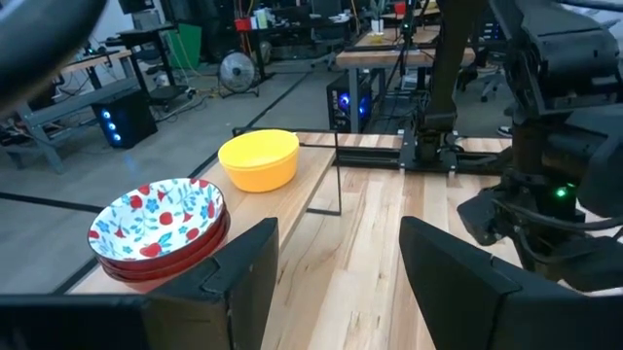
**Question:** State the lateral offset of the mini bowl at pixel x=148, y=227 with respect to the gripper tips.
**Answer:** 0.187 m left

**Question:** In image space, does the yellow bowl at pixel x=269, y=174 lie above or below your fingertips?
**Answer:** Above

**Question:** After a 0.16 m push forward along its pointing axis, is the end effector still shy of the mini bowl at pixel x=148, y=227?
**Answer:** Yep

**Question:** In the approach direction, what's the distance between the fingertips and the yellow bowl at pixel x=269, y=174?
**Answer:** 0.310 m

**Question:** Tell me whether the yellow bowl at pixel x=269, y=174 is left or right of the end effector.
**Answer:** Left

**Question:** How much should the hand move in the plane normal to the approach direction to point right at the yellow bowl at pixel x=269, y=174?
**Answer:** 0.072 m left, then 0.087 m down

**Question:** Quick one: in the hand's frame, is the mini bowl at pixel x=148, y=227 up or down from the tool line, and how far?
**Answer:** 0.109 m down

